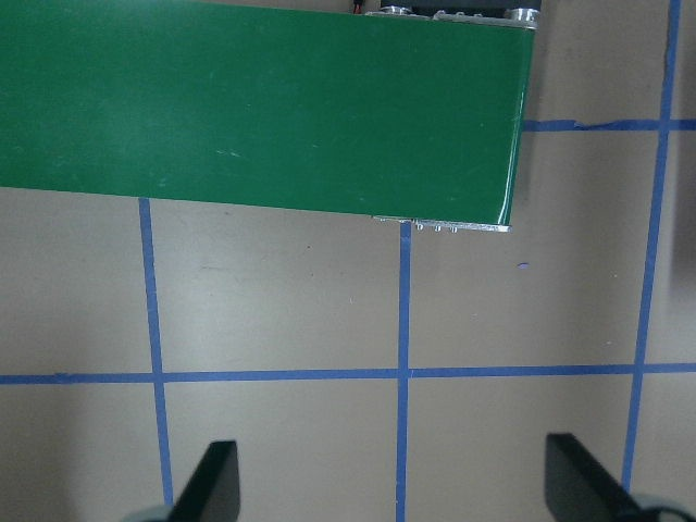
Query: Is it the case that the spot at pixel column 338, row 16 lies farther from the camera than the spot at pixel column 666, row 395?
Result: No
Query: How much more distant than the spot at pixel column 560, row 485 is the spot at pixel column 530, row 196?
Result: The offset in depth of the spot at pixel column 530, row 196 relative to the spot at pixel column 560, row 485 is 33.9 centimeters.
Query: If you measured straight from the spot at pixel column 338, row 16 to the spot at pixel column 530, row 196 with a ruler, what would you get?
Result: The spot at pixel column 530, row 196 lies at a distance from the spot at pixel column 338, row 16 of about 23.7 centimeters.
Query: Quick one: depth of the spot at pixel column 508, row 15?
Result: The spot at pixel column 508, row 15 lies at roughly 38.1 centimeters from the camera.
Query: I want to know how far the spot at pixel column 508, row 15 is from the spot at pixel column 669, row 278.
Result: The spot at pixel column 669, row 278 lies at a distance from the spot at pixel column 508, row 15 of about 30.2 centimeters.
